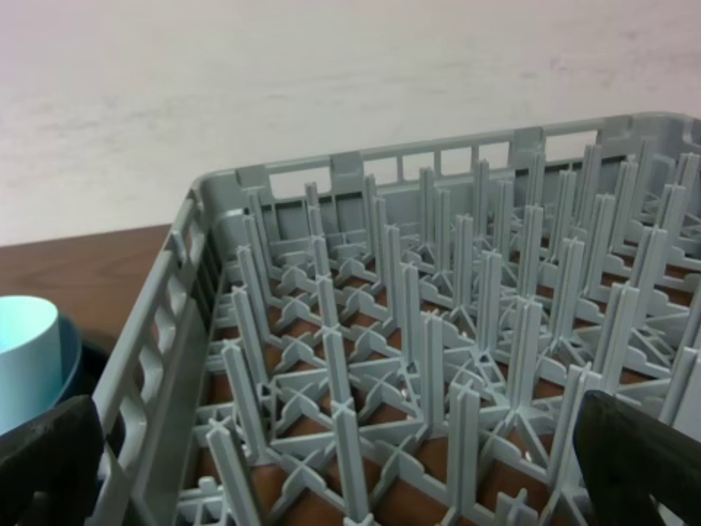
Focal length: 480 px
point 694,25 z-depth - 55.8 cm
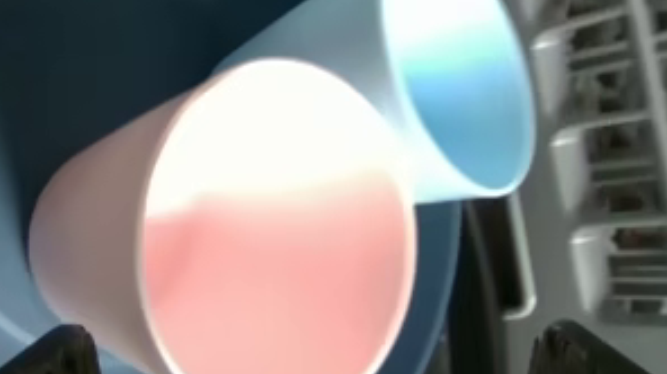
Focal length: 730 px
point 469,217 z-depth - 31.6 cm
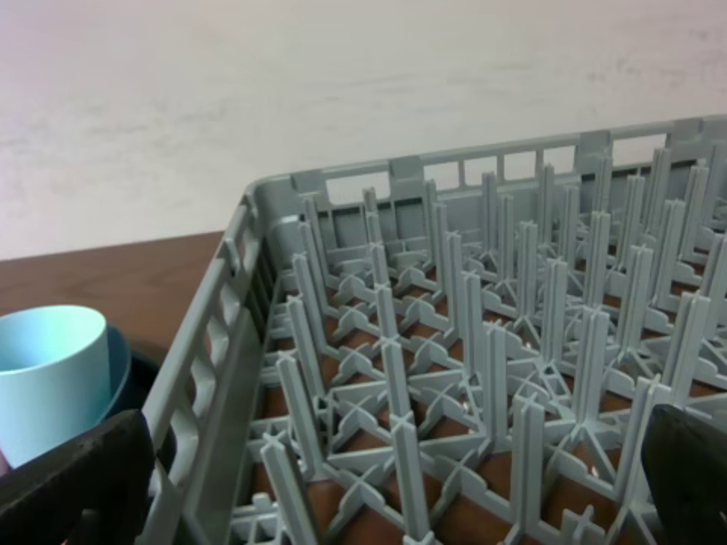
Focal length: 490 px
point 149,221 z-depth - 62.4 cm
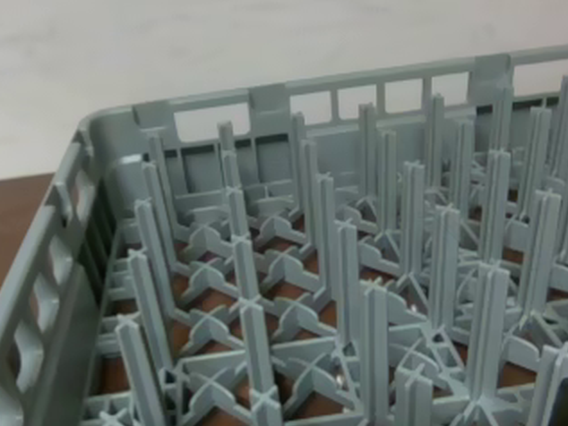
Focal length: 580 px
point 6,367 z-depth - 23.3 cm
